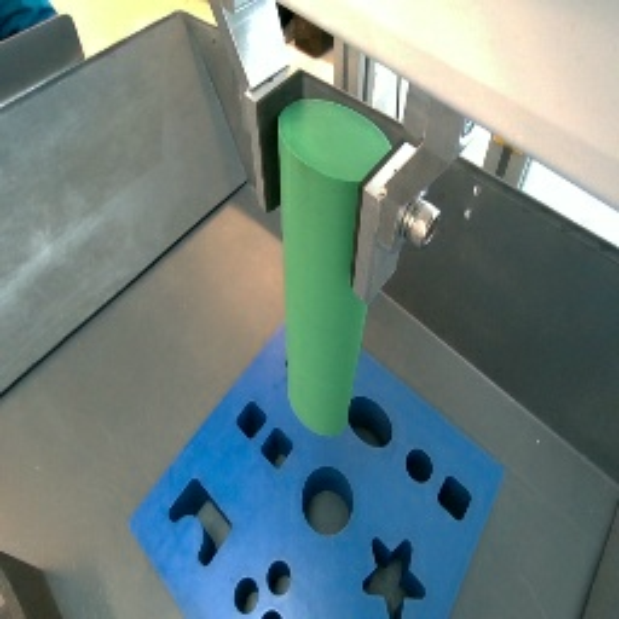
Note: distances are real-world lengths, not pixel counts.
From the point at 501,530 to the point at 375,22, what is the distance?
0.367 metres

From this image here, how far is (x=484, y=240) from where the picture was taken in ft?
1.184

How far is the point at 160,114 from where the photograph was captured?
532mm

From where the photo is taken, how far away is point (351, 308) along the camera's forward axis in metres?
0.156

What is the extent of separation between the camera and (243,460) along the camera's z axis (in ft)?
1.087

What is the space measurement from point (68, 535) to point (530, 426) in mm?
463

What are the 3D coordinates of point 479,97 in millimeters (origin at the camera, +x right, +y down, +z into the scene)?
(33, -30, 70)

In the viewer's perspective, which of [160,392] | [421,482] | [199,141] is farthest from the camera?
[199,141]

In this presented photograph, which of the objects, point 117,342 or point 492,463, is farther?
point 117,342

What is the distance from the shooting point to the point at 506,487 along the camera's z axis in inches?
14.09

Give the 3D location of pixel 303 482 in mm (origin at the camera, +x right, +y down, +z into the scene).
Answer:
(1, 110, 320)

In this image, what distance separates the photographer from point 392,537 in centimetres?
29.7

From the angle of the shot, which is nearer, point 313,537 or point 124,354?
point 313,537

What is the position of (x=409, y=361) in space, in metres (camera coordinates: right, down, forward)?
(0.122, 0.044, 0.427)

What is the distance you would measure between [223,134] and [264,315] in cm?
24.2

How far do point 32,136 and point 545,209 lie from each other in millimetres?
563

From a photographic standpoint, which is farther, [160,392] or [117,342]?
[117,342]

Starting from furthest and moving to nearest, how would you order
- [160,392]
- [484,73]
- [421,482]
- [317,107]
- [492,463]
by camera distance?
1. [160,392]
2. [421,482]
3. [492,463]
4. [317,107]
5. [484,73]

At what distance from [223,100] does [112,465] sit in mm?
403

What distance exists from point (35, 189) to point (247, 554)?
1.355ft

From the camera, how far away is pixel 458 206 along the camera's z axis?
36.8 centimetres

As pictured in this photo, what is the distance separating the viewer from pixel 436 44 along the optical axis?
2.84 inches

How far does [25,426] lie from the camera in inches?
16.19
